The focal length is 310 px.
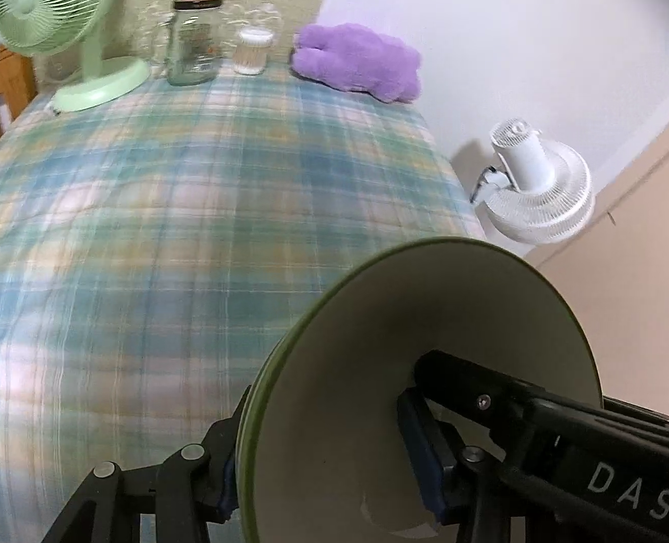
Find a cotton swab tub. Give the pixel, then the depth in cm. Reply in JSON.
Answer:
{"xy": [254, 50], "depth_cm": 38.3}

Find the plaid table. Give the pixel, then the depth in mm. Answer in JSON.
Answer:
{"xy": [152, 240], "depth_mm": 225}

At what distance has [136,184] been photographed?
0.817ft

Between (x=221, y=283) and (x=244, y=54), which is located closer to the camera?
(x=221, y=283)

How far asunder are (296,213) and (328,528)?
250mm

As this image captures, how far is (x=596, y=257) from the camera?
2.697 ft

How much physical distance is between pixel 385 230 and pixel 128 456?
0.957 ft

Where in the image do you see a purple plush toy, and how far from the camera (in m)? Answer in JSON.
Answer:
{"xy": [361, 62], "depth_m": 0.422}

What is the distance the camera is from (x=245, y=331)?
212 millimetres

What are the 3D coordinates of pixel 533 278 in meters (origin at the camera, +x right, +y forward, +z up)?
(0.067, 0.091, 0.000)

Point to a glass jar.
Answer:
[193, 39]

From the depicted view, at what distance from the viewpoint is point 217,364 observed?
0.194 meters

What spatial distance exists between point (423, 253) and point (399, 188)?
0.288 meters

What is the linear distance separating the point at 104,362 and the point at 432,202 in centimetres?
36.7

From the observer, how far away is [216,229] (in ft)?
0.819

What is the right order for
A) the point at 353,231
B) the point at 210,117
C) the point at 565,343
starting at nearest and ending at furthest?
the point at 565,343 → the point at 353,231 → the point at 210,117

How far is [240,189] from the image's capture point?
281 mm

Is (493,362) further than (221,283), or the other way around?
(221,283)

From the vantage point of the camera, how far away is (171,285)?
8.34 inches

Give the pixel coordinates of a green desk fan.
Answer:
(60, 22)

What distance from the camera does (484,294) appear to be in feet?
0.331

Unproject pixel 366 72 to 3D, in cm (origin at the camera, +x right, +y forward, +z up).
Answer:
(5.1, 43.4, 32.6)
